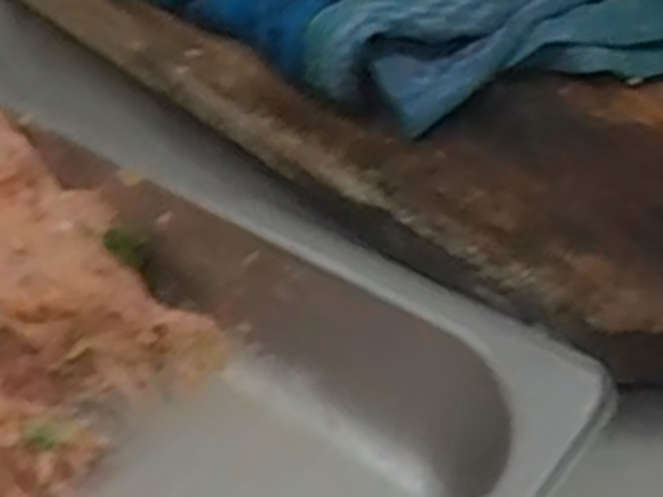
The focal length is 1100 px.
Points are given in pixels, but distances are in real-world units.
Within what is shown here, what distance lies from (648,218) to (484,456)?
0.125 meters

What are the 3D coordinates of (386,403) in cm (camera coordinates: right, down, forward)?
(1.9, 5.4, 38.6)

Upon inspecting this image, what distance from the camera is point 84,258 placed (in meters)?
0.405

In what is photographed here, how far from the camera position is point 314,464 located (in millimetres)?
382

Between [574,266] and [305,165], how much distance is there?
0.130 m

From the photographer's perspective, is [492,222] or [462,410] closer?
[462,410]

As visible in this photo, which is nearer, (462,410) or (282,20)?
(462,410)

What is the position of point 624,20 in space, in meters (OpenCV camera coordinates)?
(0.129, -0.100, 0.484)

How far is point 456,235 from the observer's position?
429 millimetres

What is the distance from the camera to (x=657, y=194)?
0.435 metres

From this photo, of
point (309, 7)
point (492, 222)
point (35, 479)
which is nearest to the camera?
point (35, 479)

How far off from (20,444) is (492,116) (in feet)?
0.773

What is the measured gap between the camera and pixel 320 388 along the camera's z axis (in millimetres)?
395

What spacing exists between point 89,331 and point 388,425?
114 millimetres

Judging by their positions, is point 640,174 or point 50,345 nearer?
point 50,345

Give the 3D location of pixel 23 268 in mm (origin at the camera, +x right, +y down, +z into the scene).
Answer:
(-109, 7, 389)

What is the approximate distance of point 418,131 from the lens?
46.1 cm

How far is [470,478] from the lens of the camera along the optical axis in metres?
0.361

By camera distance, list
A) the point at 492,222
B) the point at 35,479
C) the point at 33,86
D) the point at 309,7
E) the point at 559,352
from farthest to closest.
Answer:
the point at 33,86 → the point at 309,7 → the point at 492,222 → the point at 35,479 → the point at 559,352

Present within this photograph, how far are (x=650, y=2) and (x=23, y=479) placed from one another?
0.336 meters

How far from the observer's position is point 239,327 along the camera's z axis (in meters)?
0.419

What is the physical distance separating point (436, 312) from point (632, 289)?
0.086m

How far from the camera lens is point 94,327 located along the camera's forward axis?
1.316ft
